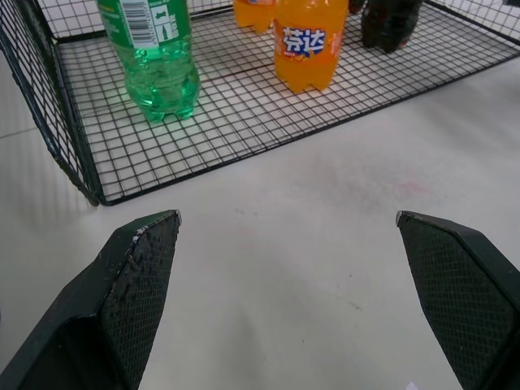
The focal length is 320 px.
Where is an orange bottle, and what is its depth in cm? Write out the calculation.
Location: (309, 26)
Endpoints: (275, 46), (340, 46)
Apparent size = 340 - 275 = 65 px
Actual size ~ 5.9 cm
Depth = focal length * actual size / apparent size = 320 * 5.9 / 65 = 29.0 cm
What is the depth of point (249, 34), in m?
0.403
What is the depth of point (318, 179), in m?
0.252
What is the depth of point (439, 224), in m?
0.082
